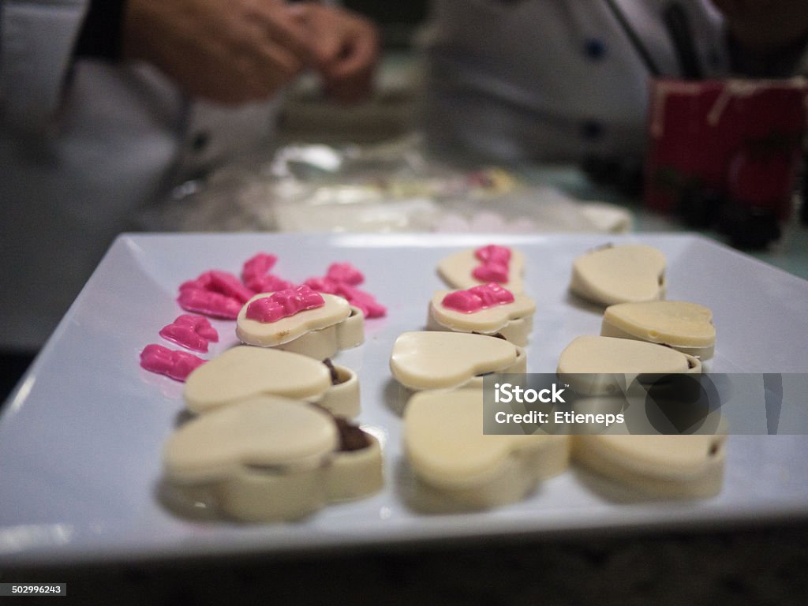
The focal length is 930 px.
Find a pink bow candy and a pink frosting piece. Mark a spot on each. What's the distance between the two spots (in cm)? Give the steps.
Pink bow candy: at (283, 304), depth ≈ 30.3 cm
Pink frosting piece: at (349, 296), depth ≈ 33.2 cm
Offset across the image ≈ 2.0 cm
Depth offset = 33.2 - 30.3 = 2.9 cm
Straight-line distance = √(offset across the image² + depth offset²) = √(2.0² + 2.9²) = 3.5 cm
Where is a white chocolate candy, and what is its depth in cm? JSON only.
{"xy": [268, 461], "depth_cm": 22.9}
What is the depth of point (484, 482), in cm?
23.2
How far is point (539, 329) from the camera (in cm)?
32.9
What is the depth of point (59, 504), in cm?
22.5
